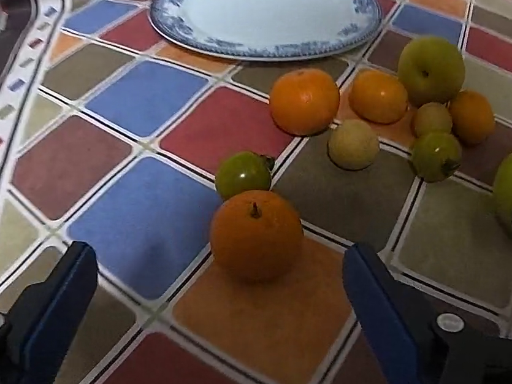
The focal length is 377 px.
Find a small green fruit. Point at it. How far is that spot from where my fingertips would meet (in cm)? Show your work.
Where the fingertips would meet: pixel (218, 245), depth ≈ 13.1 cm
Small green fruit: pixel (241, 174), depth ≈ 17.8 cm
Forward = object depth - fingertip depth = 17.8 - 13.1 = 4.7 cm
Right of the fingertips ≈ 1.1 cm
Down from the fingertips ≈ -2.2 cm
Straight-line distance = √(forward² + right² + down²) = √(4.7² + 1.1² + (-2.2)²) = 5.3 cm
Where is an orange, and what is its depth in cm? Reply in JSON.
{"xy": [256, 235], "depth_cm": 14.5}
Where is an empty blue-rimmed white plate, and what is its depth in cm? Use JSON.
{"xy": [265, 12], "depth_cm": 33.7}
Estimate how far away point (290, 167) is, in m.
0.208
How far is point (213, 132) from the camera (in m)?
0.232
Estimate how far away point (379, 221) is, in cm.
17.8
